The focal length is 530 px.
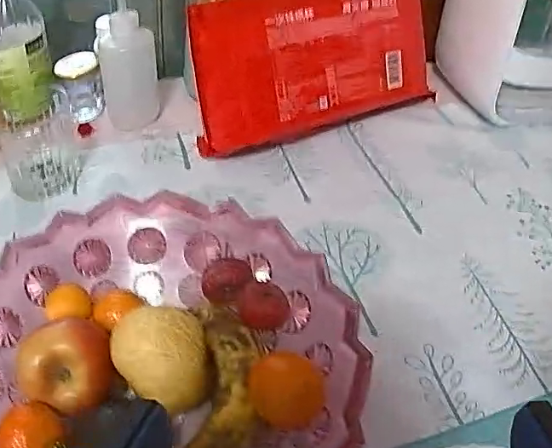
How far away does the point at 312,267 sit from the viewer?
0.34 metres

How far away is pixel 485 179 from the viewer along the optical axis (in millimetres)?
531

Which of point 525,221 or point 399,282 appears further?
point 525,221

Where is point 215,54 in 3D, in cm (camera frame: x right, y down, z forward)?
(-5.9, -15.8, 47.2)

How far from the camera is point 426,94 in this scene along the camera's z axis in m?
0.61

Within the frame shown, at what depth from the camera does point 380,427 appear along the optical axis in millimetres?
332

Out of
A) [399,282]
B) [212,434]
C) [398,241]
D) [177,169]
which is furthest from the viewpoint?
[177,169]

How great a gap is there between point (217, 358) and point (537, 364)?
24.9 centimetres

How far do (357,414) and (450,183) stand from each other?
0.32 m

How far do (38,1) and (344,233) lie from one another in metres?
0.47

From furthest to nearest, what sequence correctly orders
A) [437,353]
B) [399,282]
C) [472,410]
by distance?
[399,282]
[437,353]
[472,410]

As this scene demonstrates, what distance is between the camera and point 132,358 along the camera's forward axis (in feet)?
0.94

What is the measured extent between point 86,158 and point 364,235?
11.90 inches

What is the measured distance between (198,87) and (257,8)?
9.3 centimetres

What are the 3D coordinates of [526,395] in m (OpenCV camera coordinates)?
(0.189, 0.129, 0.348)

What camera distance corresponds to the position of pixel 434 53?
2.305 feet

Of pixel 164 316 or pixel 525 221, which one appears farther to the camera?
pixel 525 221

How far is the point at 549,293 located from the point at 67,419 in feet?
1.31

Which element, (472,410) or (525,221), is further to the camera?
(525,221)

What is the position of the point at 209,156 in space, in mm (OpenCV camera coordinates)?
(-68, -69, 532)

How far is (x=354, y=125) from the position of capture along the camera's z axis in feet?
1.93

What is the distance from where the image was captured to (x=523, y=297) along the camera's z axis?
41.7cm

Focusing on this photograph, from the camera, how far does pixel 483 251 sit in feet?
1.49
